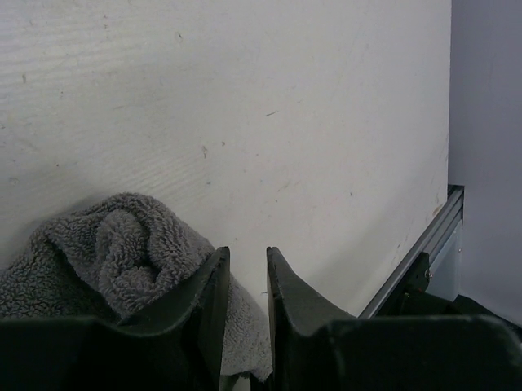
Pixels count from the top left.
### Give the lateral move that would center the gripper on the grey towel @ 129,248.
48 mm to the left

